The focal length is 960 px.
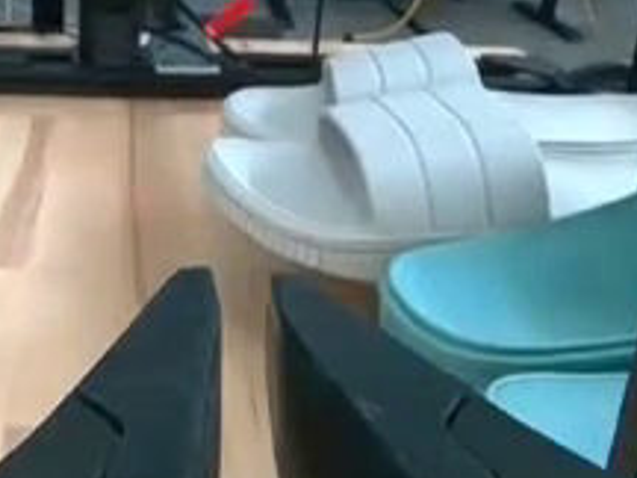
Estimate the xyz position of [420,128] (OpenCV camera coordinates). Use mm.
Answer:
(43, -49, 433)

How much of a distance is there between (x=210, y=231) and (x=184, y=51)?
0.911 feet

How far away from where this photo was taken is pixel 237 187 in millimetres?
439

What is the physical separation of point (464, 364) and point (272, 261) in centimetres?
20.4

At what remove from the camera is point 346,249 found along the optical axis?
43.0 centimetres

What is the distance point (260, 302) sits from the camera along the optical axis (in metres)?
0.484

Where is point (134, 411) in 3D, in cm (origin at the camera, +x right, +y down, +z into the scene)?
(-1.4, 1.3, 7.2)

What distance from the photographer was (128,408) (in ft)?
0.238

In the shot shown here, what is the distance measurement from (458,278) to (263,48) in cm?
54.8

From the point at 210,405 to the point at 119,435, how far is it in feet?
0.035

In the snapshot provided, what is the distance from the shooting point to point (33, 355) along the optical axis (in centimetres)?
41.7

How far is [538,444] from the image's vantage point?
73 mm

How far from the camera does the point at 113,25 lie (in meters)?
0.725

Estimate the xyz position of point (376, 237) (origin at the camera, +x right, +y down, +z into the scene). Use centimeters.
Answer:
(2.4, -0.1, 43.2)

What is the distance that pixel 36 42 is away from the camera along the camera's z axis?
798 mm

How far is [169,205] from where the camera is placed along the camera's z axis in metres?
0.573

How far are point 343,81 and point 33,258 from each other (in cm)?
18.8

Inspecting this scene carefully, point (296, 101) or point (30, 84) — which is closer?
point (296, 101)

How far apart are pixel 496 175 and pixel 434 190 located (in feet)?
0.092
